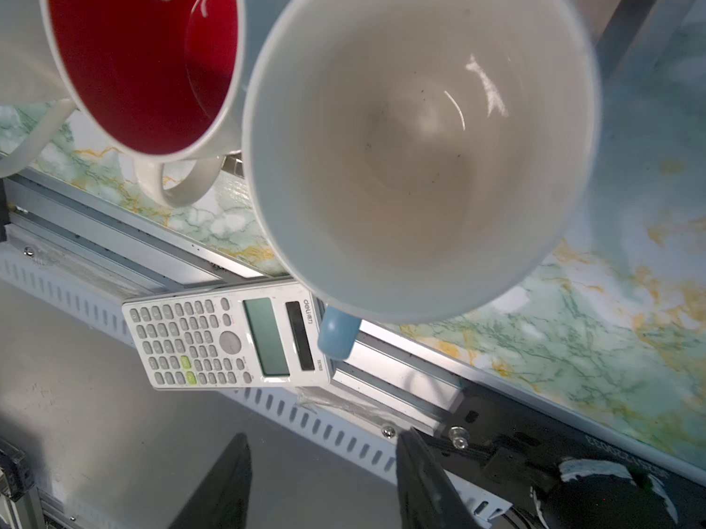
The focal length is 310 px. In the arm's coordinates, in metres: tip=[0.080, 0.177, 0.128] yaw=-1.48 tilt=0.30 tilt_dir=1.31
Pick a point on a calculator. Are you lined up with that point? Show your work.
Calculator: pixel (227, 334)
Spot straight below the gripper: (368, 287)
Offset right in the image: about -0.098 m
Offset up in the image: about -0.041 m
Image right, in the arm's axes = (cos(yaw), sin(yaw)) = (cos(-1.48), sin(-1.48)) = (0.091, -0.996)
Image up, in the arm's axes = (-sin(yaw), cos(yaw)) = (0.996, 0.091)
Move = offset right * image right + offset up * image up = -0.098 * (0.091, -0.996) + (-0.041) * (0.996, 0.091) = (-0.050, 0.094) m
Goal = tip + move = (0.080, 0.177) + (-0.050, 0.094) = (0.030, 0.271) m
Length of the move = sqrt((-0.050)^2 + 0.094^2) = 0.106 m
Lined up (within 0.02 m)? 0.106 >= 0.02, so no
